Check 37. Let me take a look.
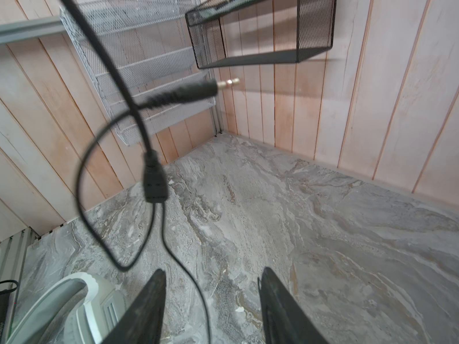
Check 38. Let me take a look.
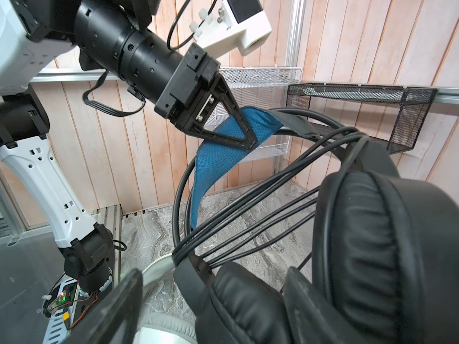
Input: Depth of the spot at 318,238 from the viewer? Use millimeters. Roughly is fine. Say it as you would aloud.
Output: one hundred five millimetres
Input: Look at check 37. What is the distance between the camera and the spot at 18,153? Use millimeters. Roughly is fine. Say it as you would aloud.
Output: four hundred seventy millimetres
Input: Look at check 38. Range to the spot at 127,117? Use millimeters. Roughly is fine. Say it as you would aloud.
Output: six hundred nineteen millimetres
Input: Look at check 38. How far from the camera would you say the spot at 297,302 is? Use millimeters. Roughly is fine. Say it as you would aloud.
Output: eighty-four millimetres
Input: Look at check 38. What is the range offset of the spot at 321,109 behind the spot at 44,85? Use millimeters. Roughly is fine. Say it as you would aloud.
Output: two hundred sixty-three millimetres
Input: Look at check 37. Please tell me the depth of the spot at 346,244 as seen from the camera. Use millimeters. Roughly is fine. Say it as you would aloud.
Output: three hundred fifty-two millimetres
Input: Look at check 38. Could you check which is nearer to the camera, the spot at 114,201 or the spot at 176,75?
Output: the spot at 176,75
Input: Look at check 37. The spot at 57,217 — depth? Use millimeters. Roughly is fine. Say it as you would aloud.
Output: five hundred seventy-six millimetres
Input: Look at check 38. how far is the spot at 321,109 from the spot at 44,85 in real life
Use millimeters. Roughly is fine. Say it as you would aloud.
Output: eight hundred ninety-five millimetres
